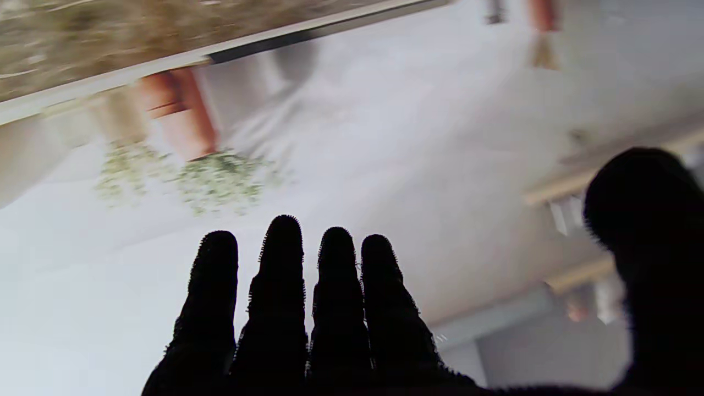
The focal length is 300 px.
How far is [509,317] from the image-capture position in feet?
2.03

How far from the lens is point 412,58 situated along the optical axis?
588 millimetres

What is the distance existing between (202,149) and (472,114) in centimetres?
52.7

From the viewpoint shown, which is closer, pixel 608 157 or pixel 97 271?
pixel 97 271

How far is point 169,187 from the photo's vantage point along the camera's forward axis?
1.779 ft

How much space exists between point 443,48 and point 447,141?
185mm

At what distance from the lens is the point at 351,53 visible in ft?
1.88

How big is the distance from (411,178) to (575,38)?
465 millimetres

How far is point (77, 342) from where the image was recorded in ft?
1.70

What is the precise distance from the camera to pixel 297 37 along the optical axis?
0.53m

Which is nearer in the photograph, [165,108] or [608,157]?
[165,108]

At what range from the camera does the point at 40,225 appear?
1.605 ft

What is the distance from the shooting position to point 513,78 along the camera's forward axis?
0.61 meters

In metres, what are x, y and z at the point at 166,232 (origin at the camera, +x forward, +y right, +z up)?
(0.545, -0.318, -0.066)

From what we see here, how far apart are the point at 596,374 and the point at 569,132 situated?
0.54 m

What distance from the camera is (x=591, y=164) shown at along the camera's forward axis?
0.64m

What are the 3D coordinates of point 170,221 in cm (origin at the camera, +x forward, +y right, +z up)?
(54.6, -31.2, -4.6)

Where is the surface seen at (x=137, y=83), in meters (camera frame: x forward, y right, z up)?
(0.499, -0.341, 0.189)

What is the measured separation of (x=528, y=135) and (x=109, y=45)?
719 millimetres

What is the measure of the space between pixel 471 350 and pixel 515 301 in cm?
13.6

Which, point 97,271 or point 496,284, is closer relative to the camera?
point 97,271
